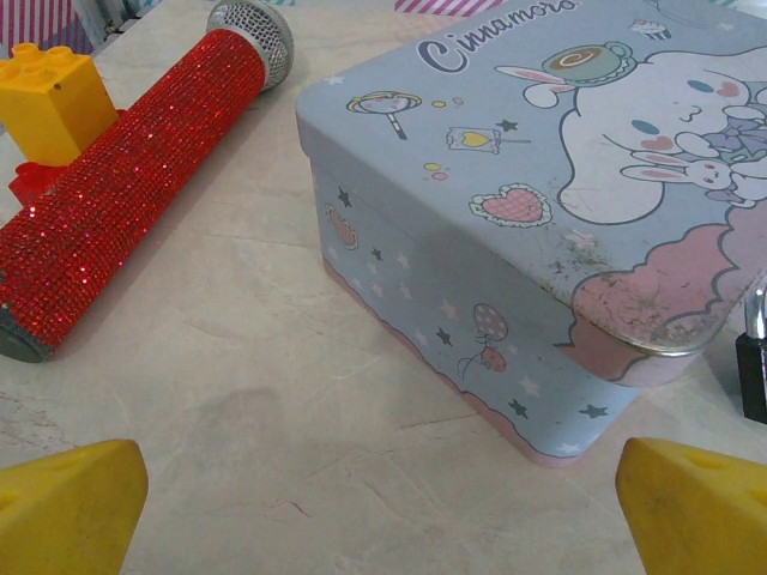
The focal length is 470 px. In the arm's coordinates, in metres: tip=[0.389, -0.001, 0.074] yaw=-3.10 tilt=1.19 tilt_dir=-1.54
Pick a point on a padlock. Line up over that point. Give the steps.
Padlock: at (755, 377)
Where the gripper would land: (376, 541)
Error right in the picture ≈ 0.120 m
Error up in the picture ≈ 0.041 m
Picture right, in the arm's axes = (cos(yaw), sin(yaw)) = (cos(-3.10), sin(-3.10)) = (-0.999, -0.042)
Picture up, in the arm's axes = (-sin(yaw), cos(yaw)) = (0.042, -0.999)
Move = error right × picture right + error up × picture up = 0.120 × (-0.999, -0.042) + 0.041 × (0.042, -0.999) = (-0.118, -0.046) m
Goal = tip + move = (0.389, -0.001) + (-0.118, -0.046) = (0.271, -0.047) m
Distance to move = √((-0.118)² + (-0.046)²) = 0.127 m
Lined up before moving (within 0.02 m)? 0.127 ≥ 0.02, so no
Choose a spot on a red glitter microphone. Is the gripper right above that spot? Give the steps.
Red glitter microphone: at (133, 193)
Where the gripper would land: (376, 541)
Error right in the picture ≈ -0.098 m
Error up in the picture ≈ 0.121 m
Picture right, in the arm's axes = (cos(yaw), sin(yaw)) = (cos(-3.10), sin(-3.10)) = (-0.999, -0.042)
Picture up, in the arm's axes = (-sin(yaw), cos(yaw)) = (0.042, -0.999)
Move = error right × picture right + error up × picture up = -0.098 × (-0.999, -0.042) + 0.121 × (0.042, -0.999) = (0.103, -0.117) m
Goal = tip + move = (0.389, -0.001) + (0.103, -0.117) = (0.492, -0.118) m
Distance to move = √(0.103² + (-0.117)²) = 0.156 m
Lined up (within 0.02 m)? 0.156 ≥ 0.02, so no
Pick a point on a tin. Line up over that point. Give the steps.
Tin: at (539, 180)
Where the gripper would land: (376, 541)
Error right in the picture ≈ 0.041 m
Error up in the picture ≈ 0.064 m
Picture right, in the arm's axes = (cos(yaw), sin(yaw)) = (cos(-3.10), sin(-3.10)) = (-0.999, -0.042)
Picture up, in the arm's axes = (-sin(yaw), cos(yaw)) = (0.042, -0.999)
Move = error right × picture right + error up × picture up = 0.041 × (-0.999, -0.042) + 0.064 × (0.042, -0.999) = (-0.038, -0.066) m
Goal = tip + move = (0.389, -0.001) + (-0.038, -0.066) = (0.351, -0.067) m
Distance to move = √((-0.038)² + (-0.066)²) = 0.076 m
Lined up before moving (within 0.02 m)? 0.076 ≥ 0.02, so no
